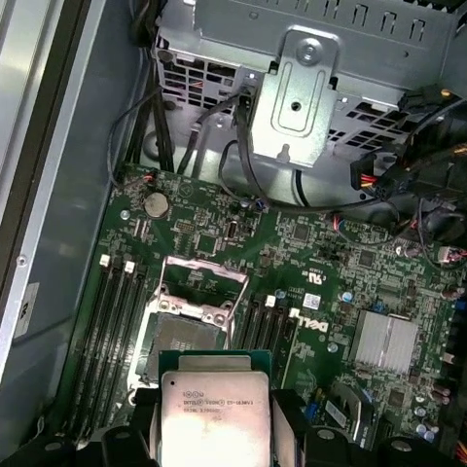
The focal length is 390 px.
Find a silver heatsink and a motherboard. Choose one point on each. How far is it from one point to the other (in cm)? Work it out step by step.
Silver heatsink: at (384, 340), depth: about 30.5 cm
Motherboard: at (352, 318), depth: about 31.9 cm
Offset across the image: about 2.5 cm
Depth offset = 31.9 - 30.5 = 1.4 cm
Straight-line distance = sqrt(offset across the image^2 + depth offset^2) = sqrt(2.5^2 + 1.4^2) = 2.9 cm
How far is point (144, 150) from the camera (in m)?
0.343
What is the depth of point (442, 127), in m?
0.246
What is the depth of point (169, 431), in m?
0.144
